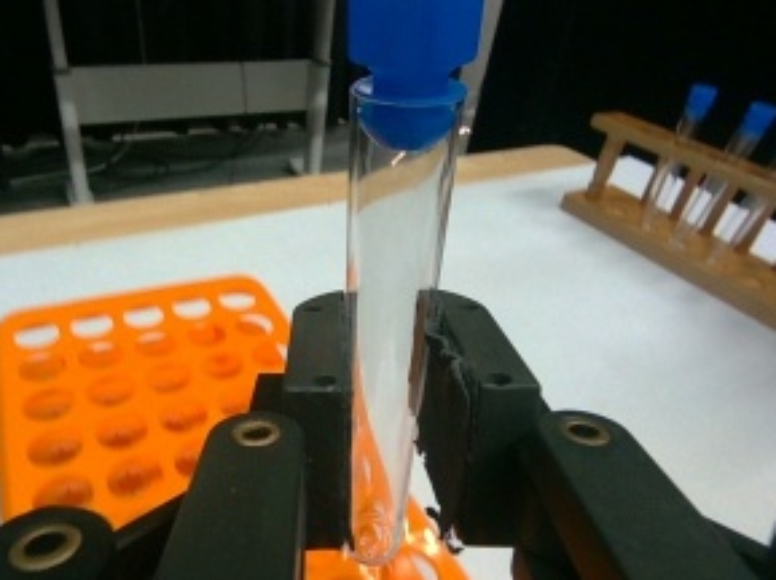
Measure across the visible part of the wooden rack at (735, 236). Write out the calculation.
True size ≈ 9.0 cm
Edge pixels: (714, 292), (761, 169)
Size in pixels = √((761 - 714)² + (292 - 169)²) = 132 px
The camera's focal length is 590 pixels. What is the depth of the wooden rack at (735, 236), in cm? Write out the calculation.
Distance = focal length · true size / size in pixels = 590 · 9.0 / 132 = 40.2 cm
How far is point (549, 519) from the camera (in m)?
0.069
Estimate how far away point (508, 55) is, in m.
1.449
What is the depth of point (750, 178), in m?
0.397
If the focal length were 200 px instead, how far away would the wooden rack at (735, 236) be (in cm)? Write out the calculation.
Distance = focal length · true size / size in pixels = 200 · 9.0 / 132 = 13.6 cm
